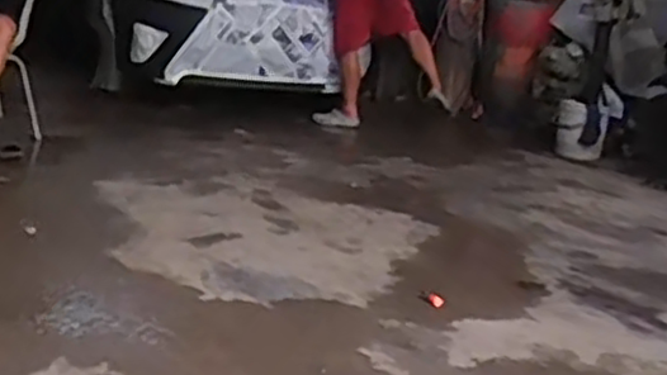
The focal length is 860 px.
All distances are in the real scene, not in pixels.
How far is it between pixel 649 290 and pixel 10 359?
5.926 feet

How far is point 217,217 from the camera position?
2964 mm

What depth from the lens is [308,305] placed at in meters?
2.195

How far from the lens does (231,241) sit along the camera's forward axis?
2.701m

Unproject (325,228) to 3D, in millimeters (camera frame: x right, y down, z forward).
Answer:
(-29, 144, 2976)

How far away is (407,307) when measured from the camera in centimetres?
227.4

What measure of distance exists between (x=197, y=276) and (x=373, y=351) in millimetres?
604

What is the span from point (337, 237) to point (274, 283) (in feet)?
1.872

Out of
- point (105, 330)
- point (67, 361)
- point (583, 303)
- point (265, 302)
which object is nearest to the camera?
point (67, 361)

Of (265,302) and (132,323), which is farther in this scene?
(265,302)

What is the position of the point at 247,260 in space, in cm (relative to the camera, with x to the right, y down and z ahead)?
(-25.4, 21.7, 252.5)

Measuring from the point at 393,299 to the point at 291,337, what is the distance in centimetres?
41.5

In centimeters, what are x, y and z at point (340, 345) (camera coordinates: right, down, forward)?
(1.6, 36.8, 198.5)

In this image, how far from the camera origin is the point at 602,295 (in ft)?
8.296

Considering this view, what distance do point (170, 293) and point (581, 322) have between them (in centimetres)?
108.7

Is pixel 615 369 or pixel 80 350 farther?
pixel 615 369

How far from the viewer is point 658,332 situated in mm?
2289

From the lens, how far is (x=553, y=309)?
2.398m

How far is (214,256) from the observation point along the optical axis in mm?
2528

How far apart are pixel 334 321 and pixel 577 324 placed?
657mm

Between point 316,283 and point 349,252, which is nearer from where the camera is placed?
point 316,283

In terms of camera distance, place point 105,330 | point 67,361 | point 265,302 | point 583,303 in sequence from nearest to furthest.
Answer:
point 67,361, point 105,330, point 265,302, point 583,303

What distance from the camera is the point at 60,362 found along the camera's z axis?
5.667 feet
